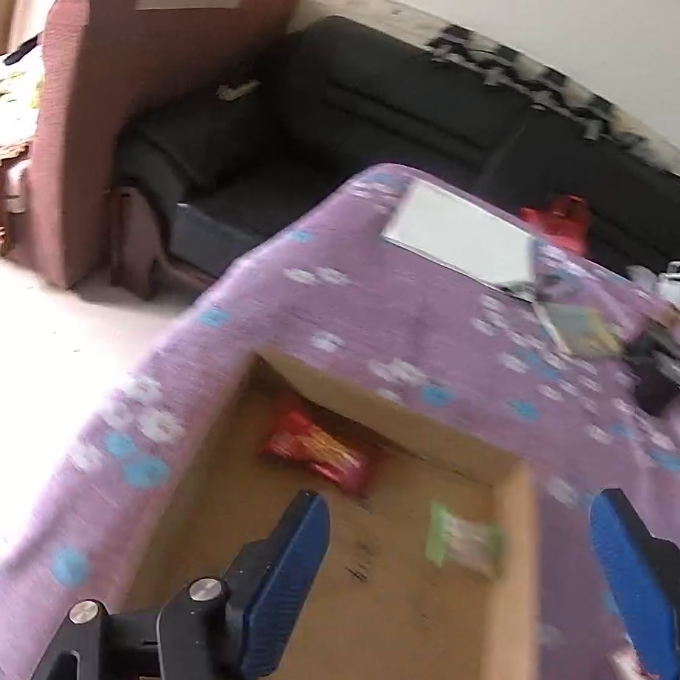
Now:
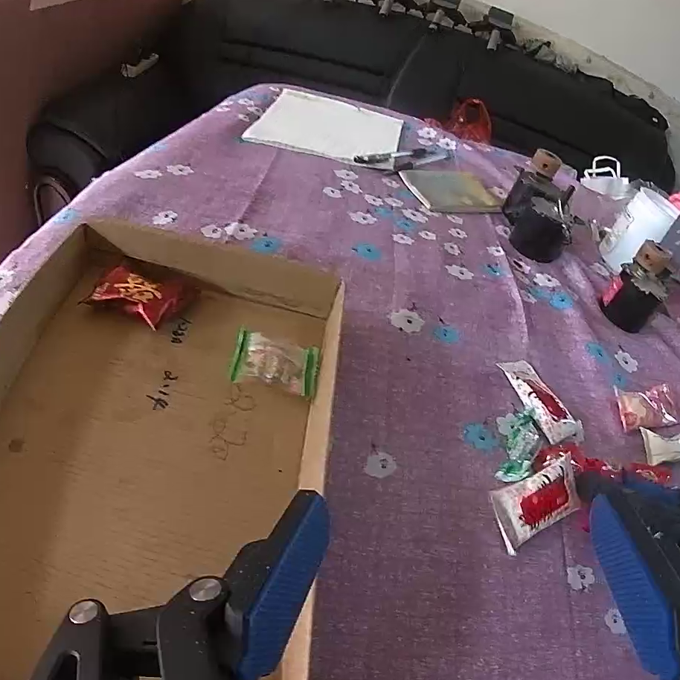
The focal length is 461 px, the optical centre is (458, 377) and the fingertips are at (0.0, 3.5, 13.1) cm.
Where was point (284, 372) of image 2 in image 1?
[475, 552]
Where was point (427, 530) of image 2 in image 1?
out of view
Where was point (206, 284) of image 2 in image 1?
[386, 441]
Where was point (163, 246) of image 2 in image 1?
[350, 400]
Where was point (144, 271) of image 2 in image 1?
[322, 419]
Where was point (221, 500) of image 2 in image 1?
[426, 675]
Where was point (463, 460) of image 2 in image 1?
[607, 627]
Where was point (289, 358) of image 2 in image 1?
[478, 538]
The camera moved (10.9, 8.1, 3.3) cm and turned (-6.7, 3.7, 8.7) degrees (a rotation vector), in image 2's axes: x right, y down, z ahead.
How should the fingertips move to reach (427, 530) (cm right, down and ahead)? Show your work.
Match in image 1: out of view, so can't triangulate
Estimated depth: about 24.3 cm
Right of the camera: about -1.7 cm
Down from the camera: about 8.4 cm
Offset = (right, down, depth) - fingertips = (-1.7, 8.4, 24.3) - (0.0, 3.5, 13.1) = (-1.7, 4.9, 11.2) cm
Is that point where the fingertips would close? no
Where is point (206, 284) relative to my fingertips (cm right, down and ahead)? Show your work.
Match in image 1: (386, 441)
Lens distortion: too large to triangulate
Estimated depth: about 27.7 cm
Right of the camera: about -17.3 cm
Down from the camera: about -6.3 cm
Offset = (right, down, depth) - fingertips = (-17.3, -6.3, 27.7) - (0.0, 3.5, 13.1) = (-17.3, -9.8, 14.6) cm
Is that point where the fingertips would close? no
